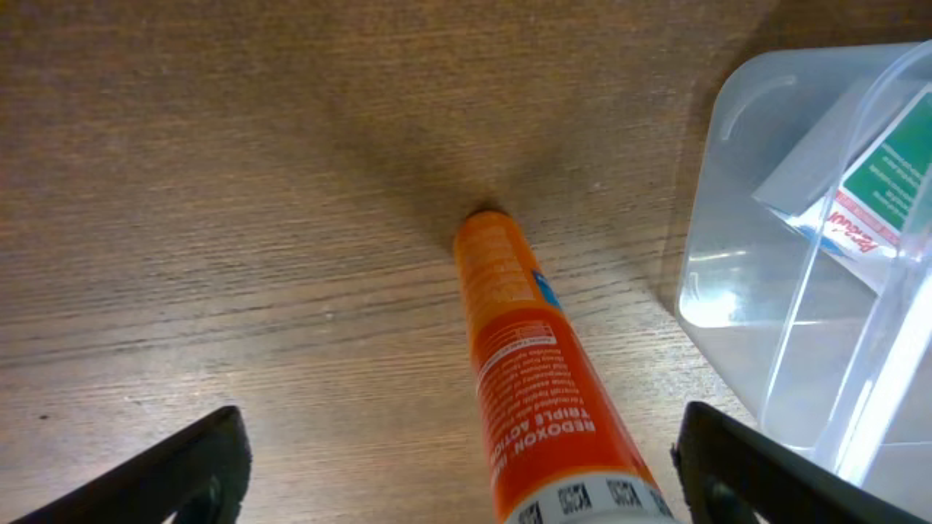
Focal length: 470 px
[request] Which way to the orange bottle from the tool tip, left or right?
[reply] right
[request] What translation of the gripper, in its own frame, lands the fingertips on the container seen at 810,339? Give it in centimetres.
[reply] right 16.1, down 5.7, forward 11.1
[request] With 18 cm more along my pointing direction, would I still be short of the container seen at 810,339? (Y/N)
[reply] N
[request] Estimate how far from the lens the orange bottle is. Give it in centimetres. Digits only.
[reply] 7.0
